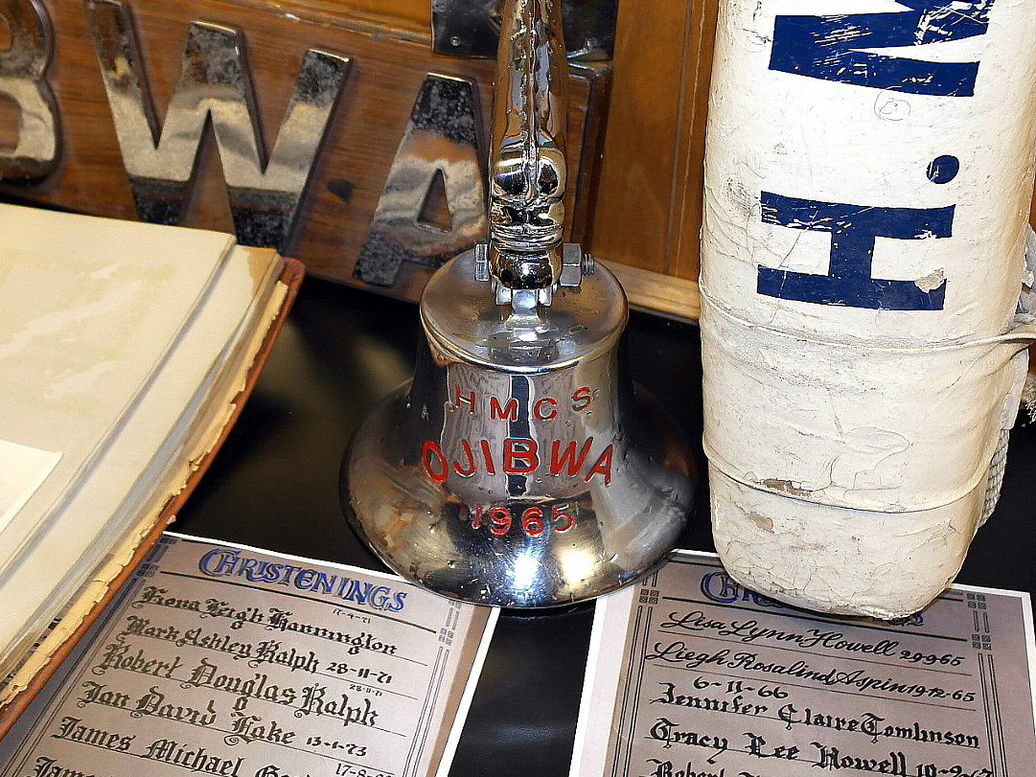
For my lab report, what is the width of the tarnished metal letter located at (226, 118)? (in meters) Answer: Approx. 0.169 m.
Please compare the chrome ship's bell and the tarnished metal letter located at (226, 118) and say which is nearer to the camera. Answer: The chrome ship's bell.
